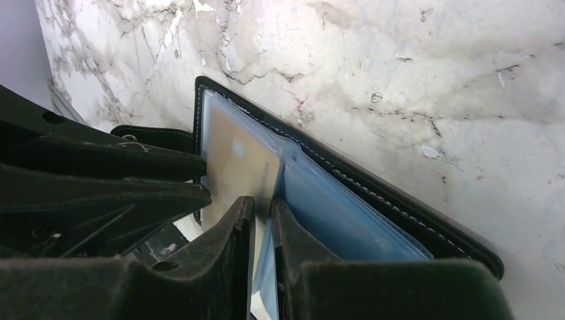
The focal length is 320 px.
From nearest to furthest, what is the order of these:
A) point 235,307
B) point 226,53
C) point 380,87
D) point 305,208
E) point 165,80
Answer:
1. point 235,307
2. point 380,87
3. point 305,208
4. point 226,53
5. point 165,80

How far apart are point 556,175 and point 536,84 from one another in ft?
0.070

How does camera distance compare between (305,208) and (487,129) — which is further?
(305,208)

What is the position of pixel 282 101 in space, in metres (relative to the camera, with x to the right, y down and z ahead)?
(0.000, -0.024, 0.136)

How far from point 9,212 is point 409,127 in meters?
0.164

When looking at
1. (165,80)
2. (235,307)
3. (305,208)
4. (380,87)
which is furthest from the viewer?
(165,80)

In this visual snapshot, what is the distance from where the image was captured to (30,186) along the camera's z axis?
130 millimetres

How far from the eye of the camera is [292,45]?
124mm

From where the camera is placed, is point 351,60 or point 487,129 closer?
point 487,129

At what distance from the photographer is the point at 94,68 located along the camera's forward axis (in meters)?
0.331

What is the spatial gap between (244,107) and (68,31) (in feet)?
1.123

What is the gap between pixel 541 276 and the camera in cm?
8.3

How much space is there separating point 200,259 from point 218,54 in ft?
0.377

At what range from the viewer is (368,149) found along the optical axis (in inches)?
4.37

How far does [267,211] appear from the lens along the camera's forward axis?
0.478 ft

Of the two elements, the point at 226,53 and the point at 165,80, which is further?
the point at 165,80

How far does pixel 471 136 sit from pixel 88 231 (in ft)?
0.553

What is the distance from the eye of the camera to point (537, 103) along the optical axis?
7.4 centimetres

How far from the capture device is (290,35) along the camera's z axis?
123 mm

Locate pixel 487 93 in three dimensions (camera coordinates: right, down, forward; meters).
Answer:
(0.051, -0.017, 0.081)

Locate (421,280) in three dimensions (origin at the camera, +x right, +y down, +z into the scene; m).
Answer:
(0.014, 0.012, 0.032)

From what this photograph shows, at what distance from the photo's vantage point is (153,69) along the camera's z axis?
0.728 ft

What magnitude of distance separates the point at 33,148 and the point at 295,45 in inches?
5.03
